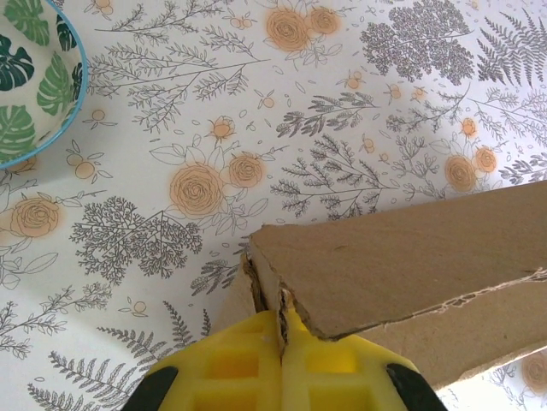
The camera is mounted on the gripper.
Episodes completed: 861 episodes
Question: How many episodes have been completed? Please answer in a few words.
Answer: 861 episodes.

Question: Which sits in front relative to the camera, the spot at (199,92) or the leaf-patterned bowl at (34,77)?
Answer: The leaf-patterned bowl at (34,77).

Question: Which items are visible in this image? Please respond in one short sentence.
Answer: A leaf-patterned bowl, a piece of brown cardboard and yellow gripper fingers are visible on a floral-patterned surface.

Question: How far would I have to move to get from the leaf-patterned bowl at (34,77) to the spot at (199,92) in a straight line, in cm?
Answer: Roughly 11.1 centimetres.

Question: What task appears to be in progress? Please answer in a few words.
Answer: Gripping a brown cardboard object.

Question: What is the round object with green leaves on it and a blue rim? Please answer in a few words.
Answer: A bowl.

